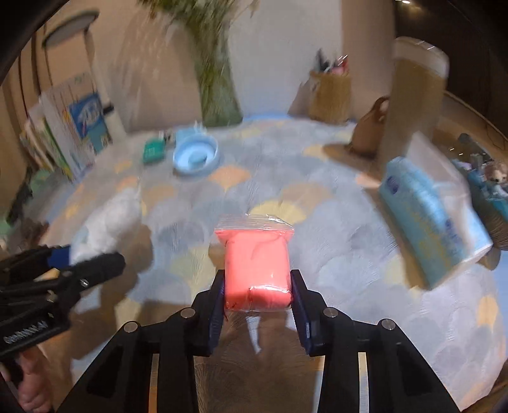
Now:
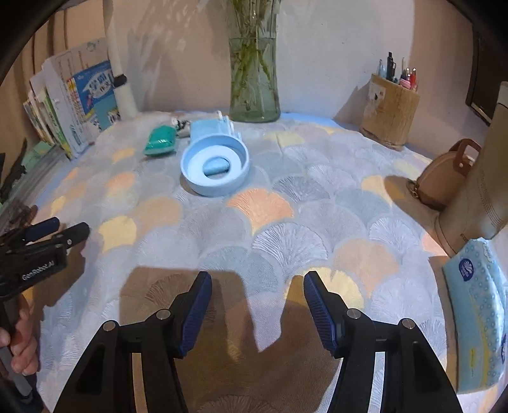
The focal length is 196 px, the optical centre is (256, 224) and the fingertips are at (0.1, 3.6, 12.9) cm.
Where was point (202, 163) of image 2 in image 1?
[187, 158]
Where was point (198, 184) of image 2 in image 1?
[186, 171]
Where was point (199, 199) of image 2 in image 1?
[188, 180]
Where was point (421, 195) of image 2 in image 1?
[355, 150]
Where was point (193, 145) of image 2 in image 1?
[179, 147]
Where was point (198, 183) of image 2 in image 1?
[186, 171]
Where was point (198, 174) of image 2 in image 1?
[186, 166]
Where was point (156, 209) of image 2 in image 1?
[158, 192]
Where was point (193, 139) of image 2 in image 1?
[178, 142]
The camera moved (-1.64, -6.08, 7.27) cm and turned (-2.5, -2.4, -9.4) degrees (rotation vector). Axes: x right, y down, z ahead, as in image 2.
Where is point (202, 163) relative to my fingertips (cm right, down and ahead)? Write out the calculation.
In image 1: (187, 158)
Lens distortion: too large to triangulate
Depth by eye ≈ 19.0 cm
Right of the camera ≈ -5.5 cm
Down from the camera ≈ -6.3 cm
Offset = (right, down, depth) - fingertips = (-5.5, -6.3, 19.0) - (0.1, 3.6, 12.9) = (-5.6, -9.9, 6.1) cm
Between the fingers? no
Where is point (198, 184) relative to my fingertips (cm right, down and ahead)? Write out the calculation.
In image 1: (186, 171)
Lens distortion: too large to triangulate
Depth by eye ≈ 16.8 cm
Right of the camera ≈ -5.1 cm
Down from the camera ≈ -3.6 cm
Offset = (right, down, depth) - fingertips = (-5.1, -3.6, 16.8) - (0.1, 3.6, 12.9) = (-5.2, -7.2, 3.9) cm
Between the fingers? no
